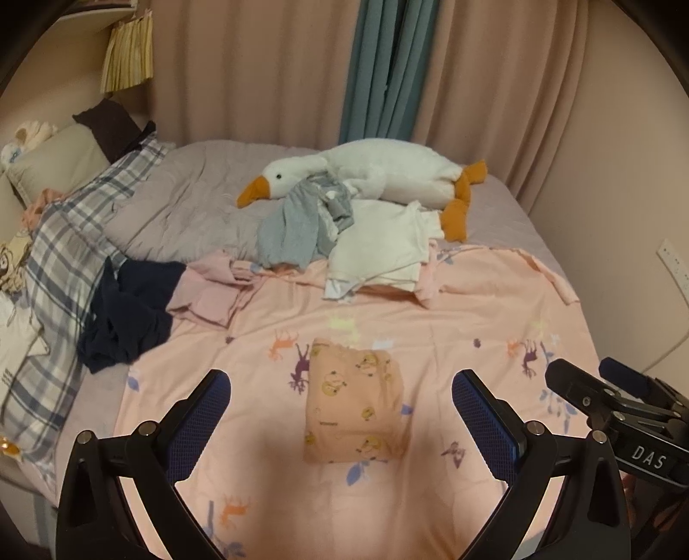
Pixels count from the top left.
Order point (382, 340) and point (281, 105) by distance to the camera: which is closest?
Point (382, 340).

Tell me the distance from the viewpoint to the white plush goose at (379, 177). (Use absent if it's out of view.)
74.2 cm.

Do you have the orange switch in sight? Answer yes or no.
No.

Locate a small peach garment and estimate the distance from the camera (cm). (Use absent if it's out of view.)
(354, 401), 46.2 cm

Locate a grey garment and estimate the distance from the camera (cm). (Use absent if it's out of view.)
(293, 228), 70.7 cm

